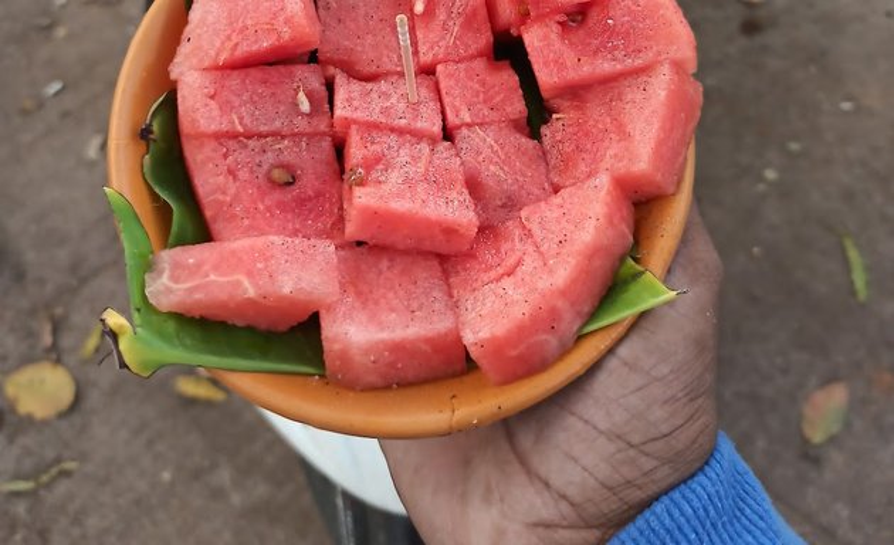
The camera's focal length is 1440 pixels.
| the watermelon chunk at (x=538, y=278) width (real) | 3.7 cm |
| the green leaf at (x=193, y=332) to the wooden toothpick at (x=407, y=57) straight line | 9.6 cm |
